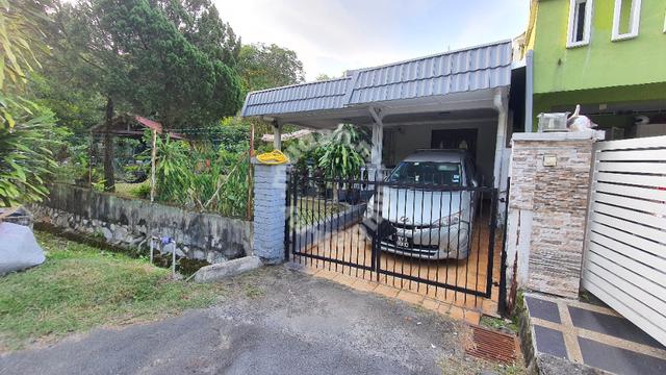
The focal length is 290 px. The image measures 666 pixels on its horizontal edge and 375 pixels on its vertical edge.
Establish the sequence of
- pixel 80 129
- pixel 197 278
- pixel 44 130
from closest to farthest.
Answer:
pixel 197 278 → pixel 44 130 → pixel 80 129

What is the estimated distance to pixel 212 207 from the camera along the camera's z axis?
5457mm

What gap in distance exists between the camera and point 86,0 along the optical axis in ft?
23.1

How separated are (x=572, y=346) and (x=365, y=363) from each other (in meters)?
1.55

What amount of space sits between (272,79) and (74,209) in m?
16.9

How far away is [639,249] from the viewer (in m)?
2.31

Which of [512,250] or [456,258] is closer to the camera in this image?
[512,250]

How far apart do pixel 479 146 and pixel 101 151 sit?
36.3 feet

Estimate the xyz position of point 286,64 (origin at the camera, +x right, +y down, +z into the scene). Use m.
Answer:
(-3.67, -9.78, 22.75)

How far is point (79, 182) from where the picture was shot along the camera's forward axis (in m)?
7.39

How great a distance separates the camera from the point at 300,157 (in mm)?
8023

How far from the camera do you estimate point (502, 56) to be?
4824mm

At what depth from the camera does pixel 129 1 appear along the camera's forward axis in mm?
7289

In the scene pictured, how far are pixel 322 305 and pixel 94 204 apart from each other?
6.67 metres

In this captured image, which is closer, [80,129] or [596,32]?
[596,32]

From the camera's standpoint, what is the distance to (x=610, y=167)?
8.70 feet

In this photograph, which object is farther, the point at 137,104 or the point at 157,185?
the point at 137,104

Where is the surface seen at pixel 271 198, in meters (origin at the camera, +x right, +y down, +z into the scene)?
(-0.89, 0.16, 4.11)

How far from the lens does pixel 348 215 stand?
6.13 m

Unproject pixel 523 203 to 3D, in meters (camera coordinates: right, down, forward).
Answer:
(1.97, 0.17, 2.96)

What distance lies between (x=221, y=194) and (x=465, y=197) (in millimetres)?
4299

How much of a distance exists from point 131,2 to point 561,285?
10.3 m

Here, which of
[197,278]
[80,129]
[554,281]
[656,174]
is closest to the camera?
[656,174]
